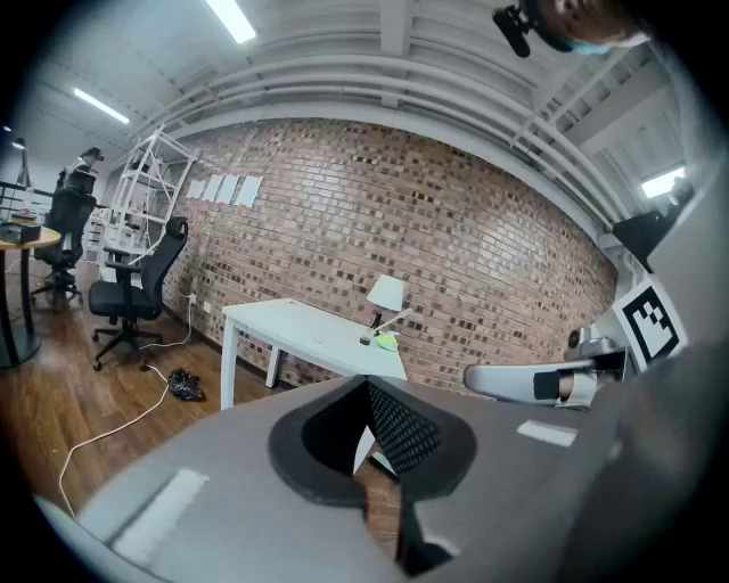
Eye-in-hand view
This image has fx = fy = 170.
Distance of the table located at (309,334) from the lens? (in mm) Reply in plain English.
The estimated depth of the table located at (309,334) from the camera is 701 mm.

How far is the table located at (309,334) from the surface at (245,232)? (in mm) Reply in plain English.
The table located at (309,334) and the surface at (245,232) sit about 1134 mm from each other.

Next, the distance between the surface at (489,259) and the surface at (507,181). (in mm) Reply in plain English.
The Euclidean distance from the surface at (489,259) to the surface at (507,181) measures 776 mm.

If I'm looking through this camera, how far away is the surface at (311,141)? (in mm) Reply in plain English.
From the viewpoint of this photo, the surface at (311,141) is 1175 mm away.

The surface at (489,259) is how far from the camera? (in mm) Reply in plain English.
The surface at (489,259) appears at a camera distance of 1107 mm.

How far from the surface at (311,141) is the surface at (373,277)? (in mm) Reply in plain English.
distance from the surface at (373,277) to the surface at (311,141) is roughly 1306 mm

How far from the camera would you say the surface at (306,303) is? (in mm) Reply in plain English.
The surface at (306,303) is at a depth of 1199 mm.

